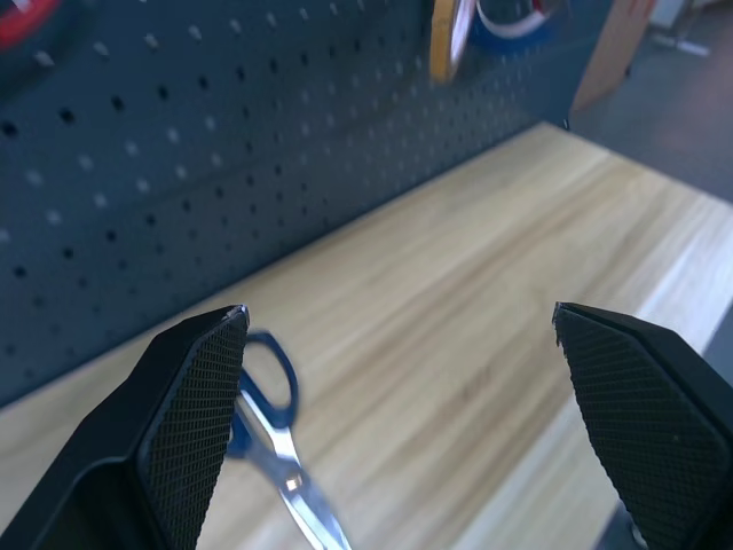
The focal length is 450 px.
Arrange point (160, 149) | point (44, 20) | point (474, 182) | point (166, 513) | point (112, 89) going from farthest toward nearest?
point (474, 182) > point (160, 149) > point (112, 89) > point (44, 20) > point (166, 513)

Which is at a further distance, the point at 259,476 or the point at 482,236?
the point at 482,236

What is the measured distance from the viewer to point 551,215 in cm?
46.1

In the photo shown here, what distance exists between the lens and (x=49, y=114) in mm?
201

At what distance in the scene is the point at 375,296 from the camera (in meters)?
0.365

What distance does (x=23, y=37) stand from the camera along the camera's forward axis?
7.07 inches

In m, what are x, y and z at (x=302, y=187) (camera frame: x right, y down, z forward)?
(-0.050, -0.071, 0.357)

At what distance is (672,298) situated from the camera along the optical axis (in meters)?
0.390

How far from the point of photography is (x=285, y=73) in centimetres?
27.8

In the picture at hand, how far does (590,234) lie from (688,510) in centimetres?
42.8

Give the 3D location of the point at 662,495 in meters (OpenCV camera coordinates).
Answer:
(0.046, 0.034, 0.069)

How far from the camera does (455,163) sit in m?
0.505

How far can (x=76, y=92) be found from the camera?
0.669 ft

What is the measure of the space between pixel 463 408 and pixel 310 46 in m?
0.252

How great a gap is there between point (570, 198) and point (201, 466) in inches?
19.60

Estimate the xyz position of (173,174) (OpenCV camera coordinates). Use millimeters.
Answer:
(-113, -60, 264)

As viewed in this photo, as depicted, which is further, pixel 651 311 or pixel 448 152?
pixel 448 152

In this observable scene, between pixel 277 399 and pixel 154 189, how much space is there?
0.150m

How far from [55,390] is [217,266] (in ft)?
0.425

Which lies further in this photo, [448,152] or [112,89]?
[448,152]

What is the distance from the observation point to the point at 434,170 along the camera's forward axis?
482 mm

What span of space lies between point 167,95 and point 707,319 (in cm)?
43.5

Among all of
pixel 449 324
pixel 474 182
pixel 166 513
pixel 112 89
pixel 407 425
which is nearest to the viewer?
pixel 166 513
